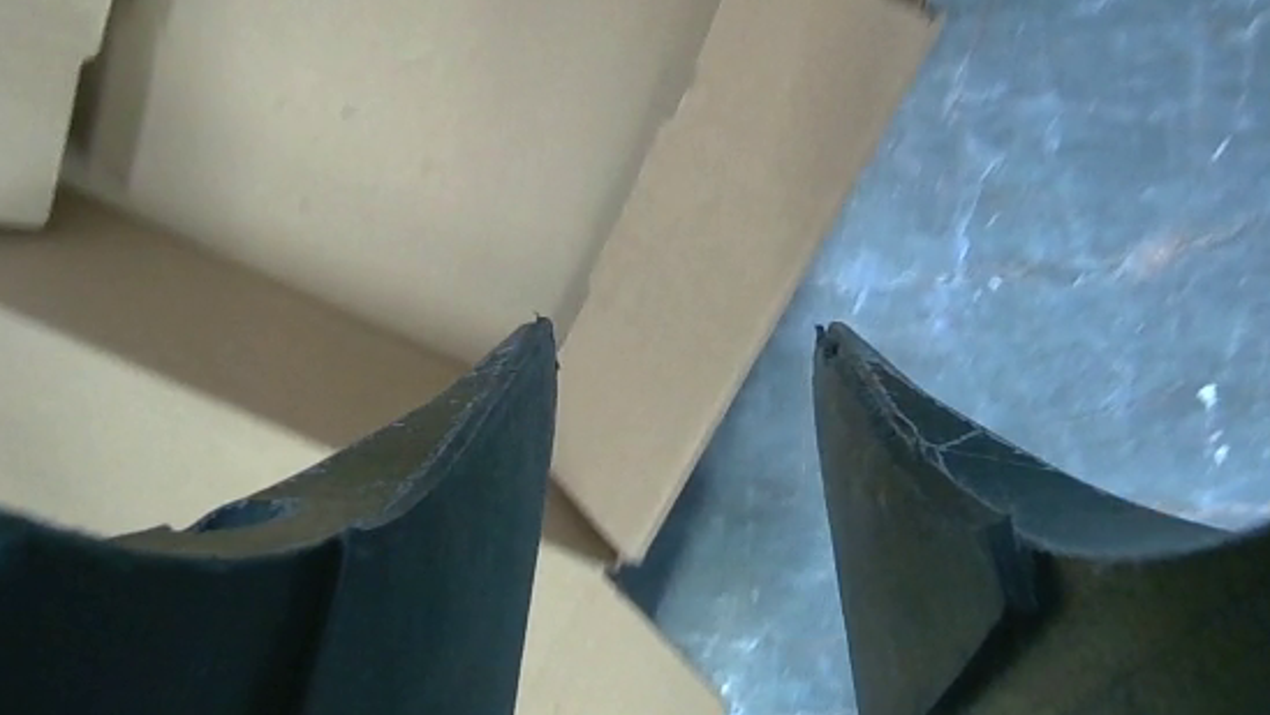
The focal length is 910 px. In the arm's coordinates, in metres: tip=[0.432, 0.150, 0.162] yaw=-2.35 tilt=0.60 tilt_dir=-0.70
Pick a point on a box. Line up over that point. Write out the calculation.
Box: pixel (459, 65)
Where the gripper would land: (707, 196)
Gap right in the image ≈ -0.080 m
Gap up in the image ≈ 0.032 m
Image right, in the arm's axes = (cos(yaw), sin(yaw)) = (cos(-2.35), sin(-2.35)) = (-0.703, -0.711)
Image up, in the arm's axes = (-sin(yaw), cos(yaw)) = (0.711, -0.703)
Move = gap right * image right + gap up * image up = -0.080 * (-0.703, -0.711) + 0.032 * (0.711, -0.703) = (0.079, 0.034) m
Goal = tip + move = (0.432, 0.150) + (0.079, 0.034) = (0.511, 0.184) m
Length of the move = sqrt(0.079^2 + 0.034^2) = 0.086 m
Already lined up (within 0.02 m)? 0.086 >= 0.02, so no
